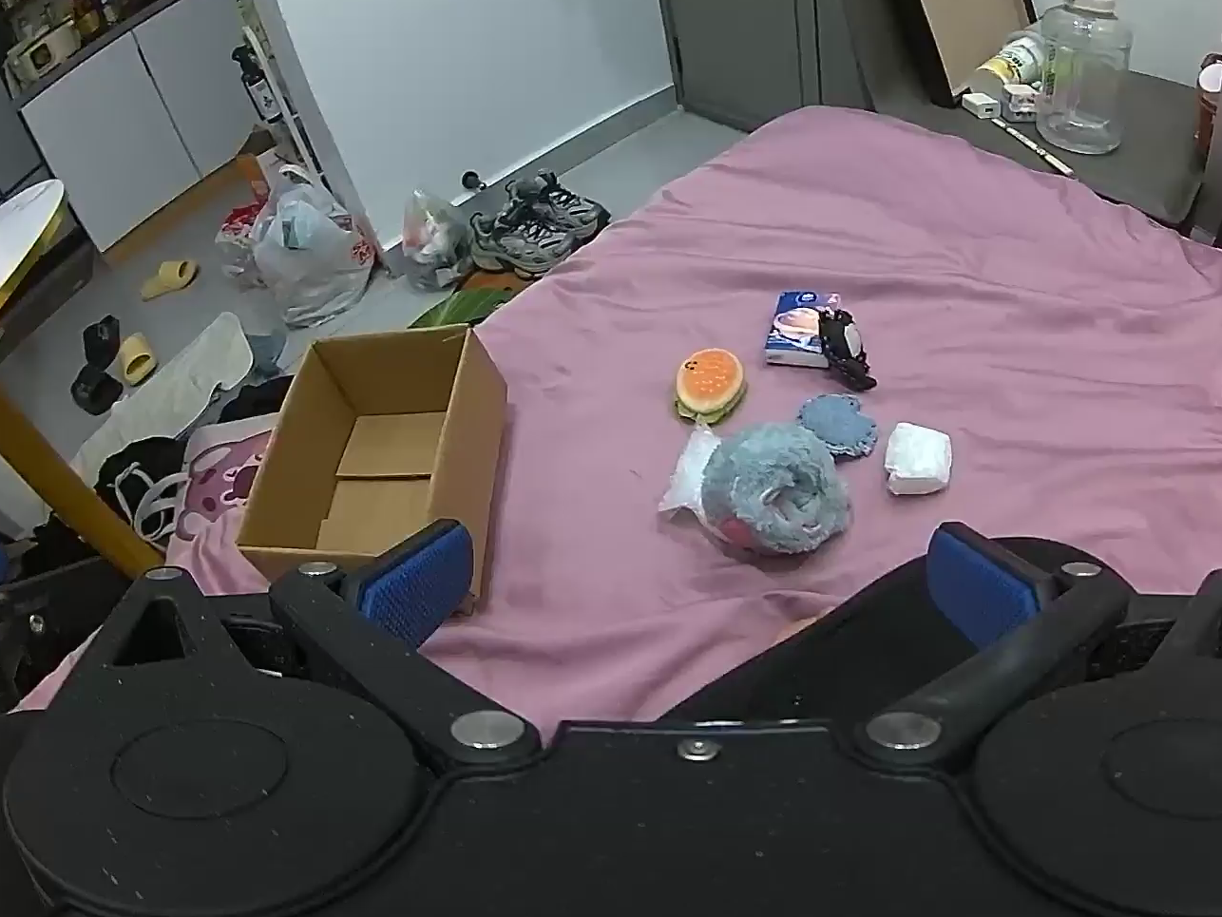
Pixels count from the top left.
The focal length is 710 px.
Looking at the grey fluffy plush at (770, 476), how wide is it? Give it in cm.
around 8.8 centimetres
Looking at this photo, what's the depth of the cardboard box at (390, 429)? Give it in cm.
around 56.4 centimetres
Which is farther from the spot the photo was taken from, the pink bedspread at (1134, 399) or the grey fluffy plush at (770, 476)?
the pink bedspread
